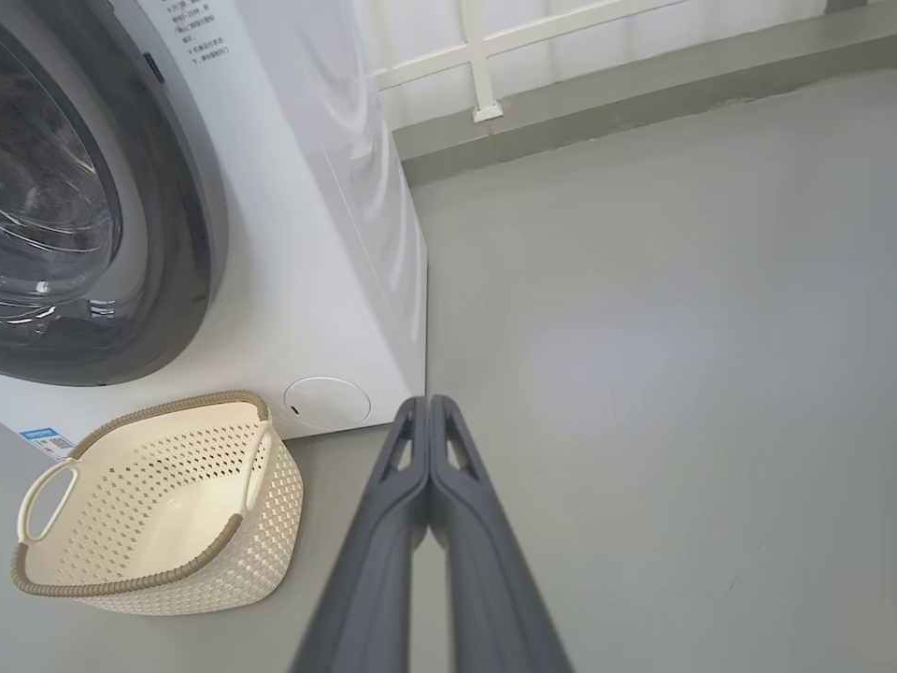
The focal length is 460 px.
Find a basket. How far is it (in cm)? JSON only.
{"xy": [171, 531], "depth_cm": 57.6}
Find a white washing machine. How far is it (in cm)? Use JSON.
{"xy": [117, 222], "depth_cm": 35.0}
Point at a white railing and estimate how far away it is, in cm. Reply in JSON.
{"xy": [482, 45], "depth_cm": 96.2}
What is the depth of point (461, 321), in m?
0.69
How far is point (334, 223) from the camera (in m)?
0.39
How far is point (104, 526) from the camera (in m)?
0.54
